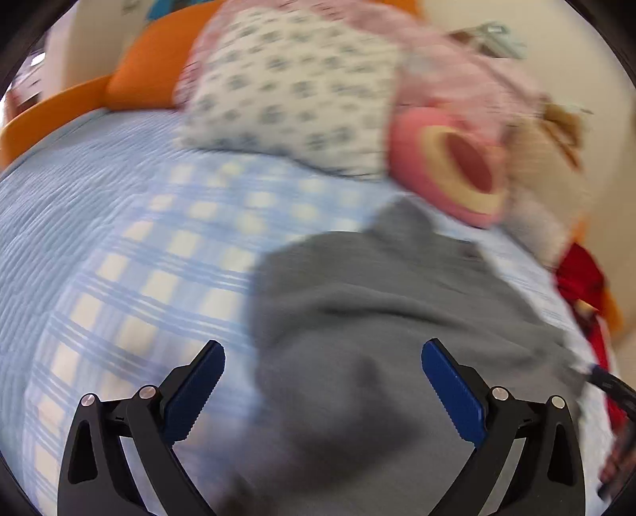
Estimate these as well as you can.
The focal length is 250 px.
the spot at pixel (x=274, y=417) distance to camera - 12.5 cm
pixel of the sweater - (x=378, y=318)
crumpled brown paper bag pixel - not in the image
